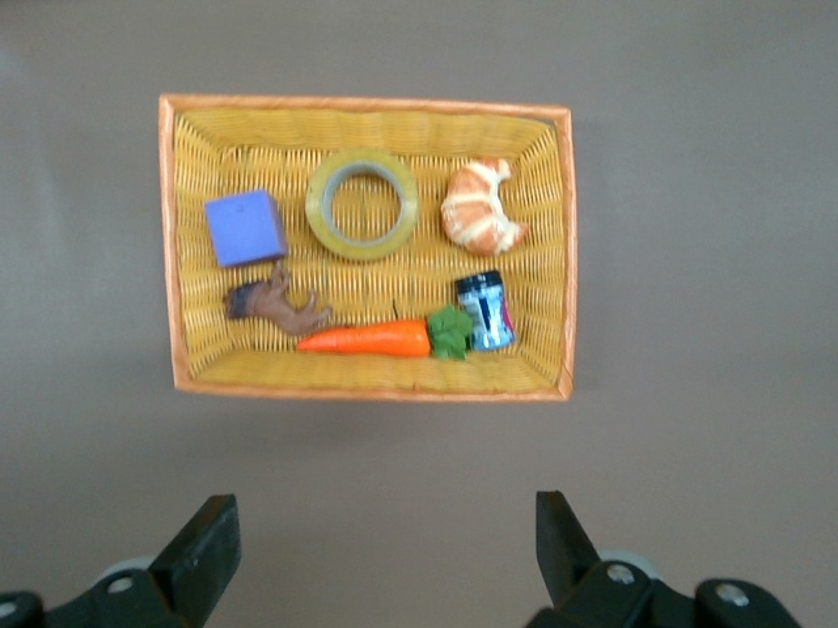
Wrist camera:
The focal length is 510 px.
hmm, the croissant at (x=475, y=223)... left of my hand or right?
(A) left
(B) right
B
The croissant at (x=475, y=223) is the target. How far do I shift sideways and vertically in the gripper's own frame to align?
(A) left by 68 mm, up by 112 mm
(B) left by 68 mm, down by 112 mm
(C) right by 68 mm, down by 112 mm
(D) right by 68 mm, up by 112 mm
D
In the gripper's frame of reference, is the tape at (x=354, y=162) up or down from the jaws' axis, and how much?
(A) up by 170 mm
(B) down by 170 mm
A
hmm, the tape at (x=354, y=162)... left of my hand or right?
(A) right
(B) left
B
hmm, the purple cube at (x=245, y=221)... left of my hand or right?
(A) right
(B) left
B
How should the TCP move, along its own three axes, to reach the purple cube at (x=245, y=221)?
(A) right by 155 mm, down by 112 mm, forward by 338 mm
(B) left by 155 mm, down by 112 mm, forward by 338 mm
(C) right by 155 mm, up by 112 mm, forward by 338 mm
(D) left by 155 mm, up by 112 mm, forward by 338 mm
D
